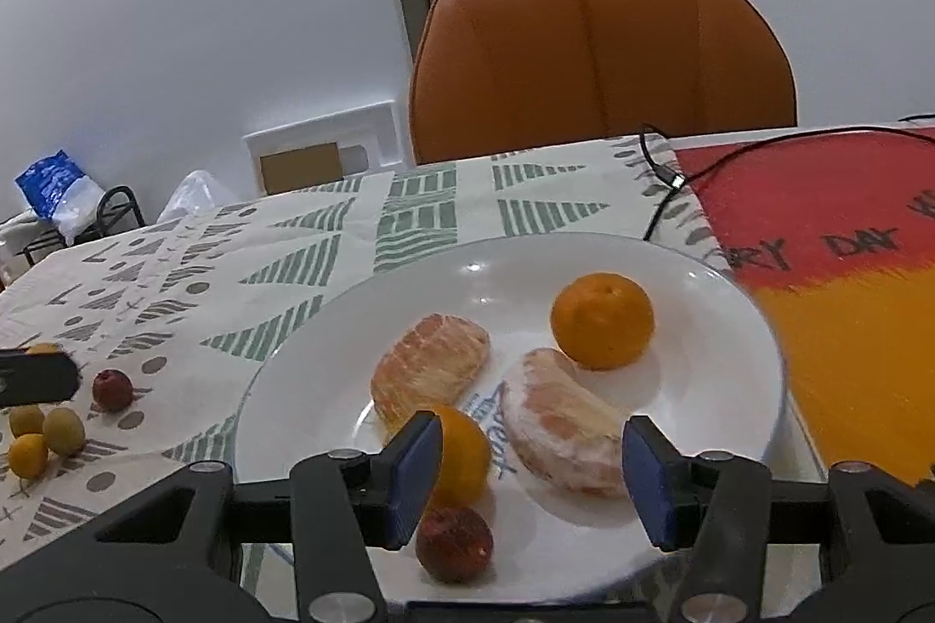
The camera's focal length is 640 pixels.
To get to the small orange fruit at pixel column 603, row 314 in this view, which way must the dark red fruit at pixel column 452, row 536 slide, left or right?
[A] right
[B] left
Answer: [A] right
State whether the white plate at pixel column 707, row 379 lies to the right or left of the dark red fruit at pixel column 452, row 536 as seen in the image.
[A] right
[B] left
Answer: [A] right
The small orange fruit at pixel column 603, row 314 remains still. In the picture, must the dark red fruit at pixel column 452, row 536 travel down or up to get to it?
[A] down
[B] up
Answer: [B] up
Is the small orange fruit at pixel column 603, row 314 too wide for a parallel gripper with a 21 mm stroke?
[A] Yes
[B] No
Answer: [A] Yes
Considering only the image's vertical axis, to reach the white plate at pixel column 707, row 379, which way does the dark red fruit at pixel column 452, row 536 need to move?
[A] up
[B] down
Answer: [A] up
